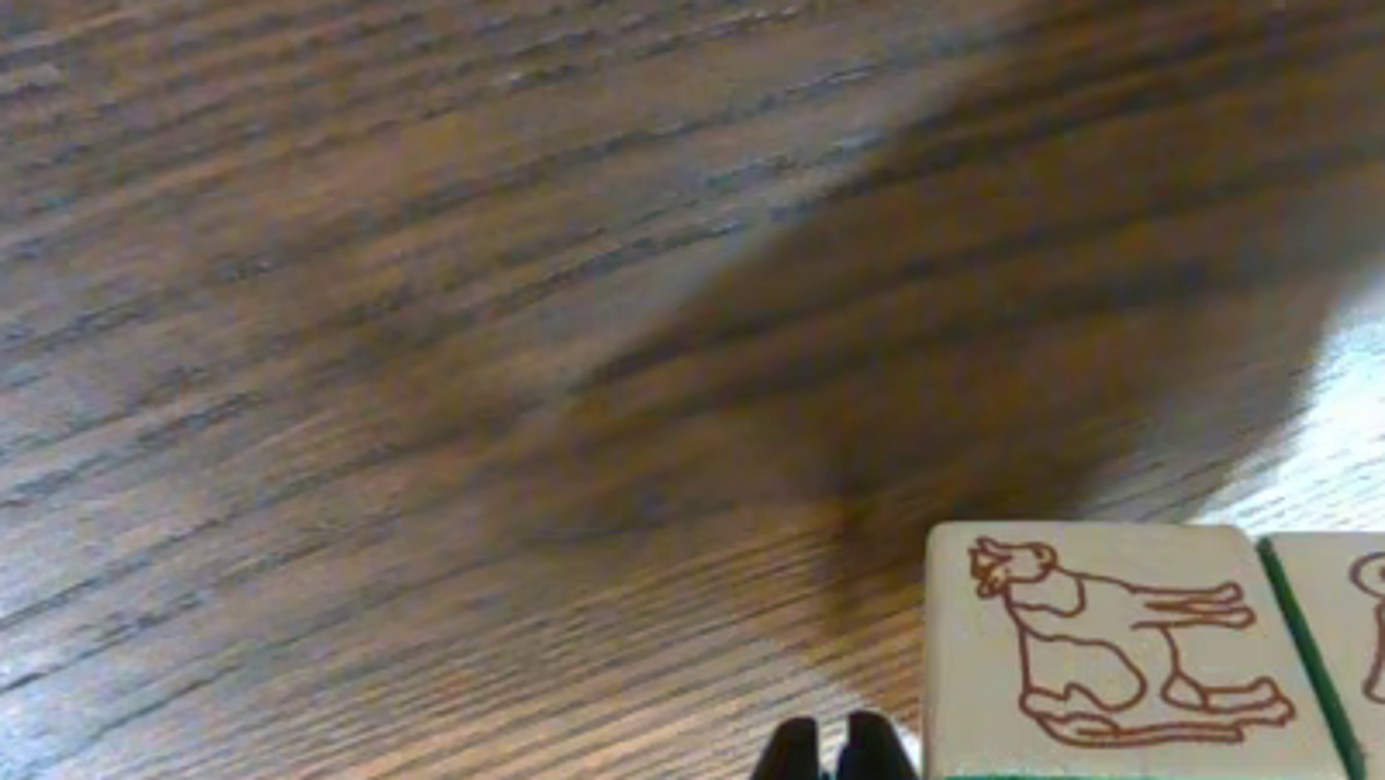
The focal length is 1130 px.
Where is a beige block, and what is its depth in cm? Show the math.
Pixel: (1113, 667)
Edges: (925, 649), (1295, 656)
Size in pixels = sqrt((1295 - 925)**2 + (656 - 649)**2) = 370 px
True size ~ 2.9 cm
Distance from the camera = focal length * true size / size in pixels = 1130 * 2.9 / 370 = 8.9 cm
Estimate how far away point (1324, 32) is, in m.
0.100
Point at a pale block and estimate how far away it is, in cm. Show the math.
Pixel: (1138, 778)
Edges: (927, 761), (1338, 761)
Size in pixels = 1338 - 927 = 411 px
True size ~ 2.9 cm
Distance from the camera = focal length * true size / size in pixels = 1130 * 2.9 / 411 = 8.0 cm
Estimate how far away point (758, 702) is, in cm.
10.7
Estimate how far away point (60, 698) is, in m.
0.081
